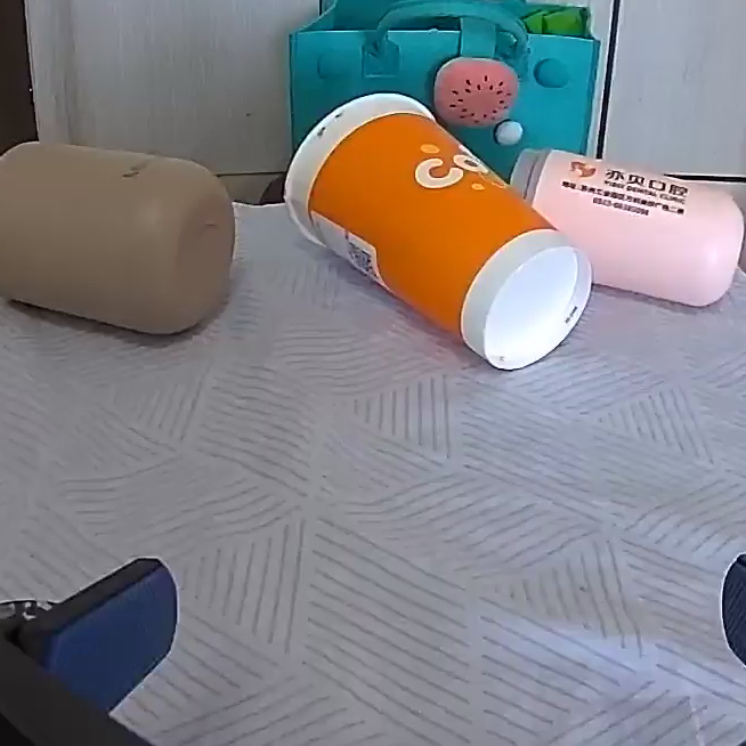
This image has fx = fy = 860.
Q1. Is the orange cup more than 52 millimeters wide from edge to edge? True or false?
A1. True

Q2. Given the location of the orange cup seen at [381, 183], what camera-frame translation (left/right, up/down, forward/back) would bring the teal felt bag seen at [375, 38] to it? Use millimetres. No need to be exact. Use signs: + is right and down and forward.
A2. (+36, +228, -380)

